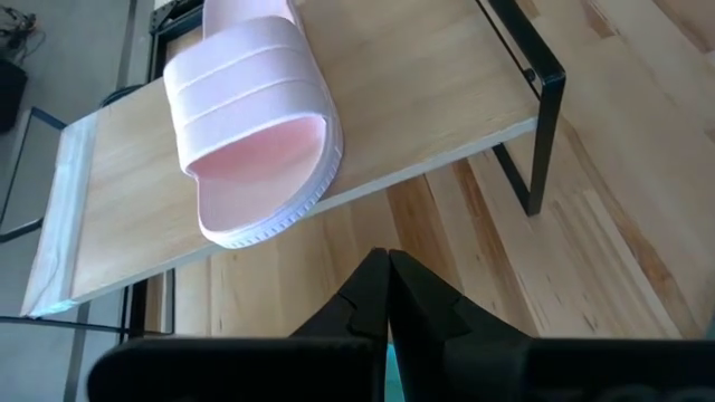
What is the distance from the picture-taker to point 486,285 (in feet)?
1.02

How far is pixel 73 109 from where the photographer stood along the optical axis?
2573 mm

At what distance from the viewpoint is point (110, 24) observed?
2.92m

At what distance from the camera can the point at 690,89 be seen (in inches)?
12.35

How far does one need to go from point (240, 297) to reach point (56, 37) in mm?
4080

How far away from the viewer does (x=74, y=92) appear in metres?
2.67

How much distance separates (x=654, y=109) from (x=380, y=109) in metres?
0.26

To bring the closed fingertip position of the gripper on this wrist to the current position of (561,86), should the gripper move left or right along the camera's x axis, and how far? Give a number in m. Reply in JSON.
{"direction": "right", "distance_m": 0.088}

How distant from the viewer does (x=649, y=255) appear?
27.7 cm

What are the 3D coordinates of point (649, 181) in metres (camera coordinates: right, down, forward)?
(0.240, -0.019, 0.297)

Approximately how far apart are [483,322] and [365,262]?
0.121 ft

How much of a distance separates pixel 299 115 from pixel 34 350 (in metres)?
2.34

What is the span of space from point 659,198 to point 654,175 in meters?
0.02

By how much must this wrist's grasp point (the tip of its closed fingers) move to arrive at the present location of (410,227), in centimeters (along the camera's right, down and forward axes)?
(3.9, 0.3, 24.6)

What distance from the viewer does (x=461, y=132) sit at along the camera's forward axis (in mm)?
203

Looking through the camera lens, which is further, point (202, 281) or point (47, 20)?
point (47, 20)

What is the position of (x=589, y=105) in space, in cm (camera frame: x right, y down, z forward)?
(21.7, -9.4, 34.0)

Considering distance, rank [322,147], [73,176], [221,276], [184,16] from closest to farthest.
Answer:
1. [322,147]
2. [73,176]
3. [221,276]
4. [184,16]

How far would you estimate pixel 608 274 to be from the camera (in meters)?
0.28

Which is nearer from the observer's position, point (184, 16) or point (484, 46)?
point (484, 46)

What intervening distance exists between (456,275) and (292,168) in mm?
190

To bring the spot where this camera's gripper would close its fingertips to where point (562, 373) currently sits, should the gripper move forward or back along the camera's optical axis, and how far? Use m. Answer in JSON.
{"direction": "back", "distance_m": 0.074}

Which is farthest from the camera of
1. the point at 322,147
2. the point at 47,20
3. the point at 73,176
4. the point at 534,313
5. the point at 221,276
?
the point at 47,20

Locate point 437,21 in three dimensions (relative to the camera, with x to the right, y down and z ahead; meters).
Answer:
(0.051, -0.122, 0.240)

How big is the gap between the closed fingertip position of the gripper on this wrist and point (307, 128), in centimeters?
12.9

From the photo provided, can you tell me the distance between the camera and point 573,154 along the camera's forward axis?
0.33 metres

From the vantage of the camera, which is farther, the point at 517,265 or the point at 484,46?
the point at 517,265
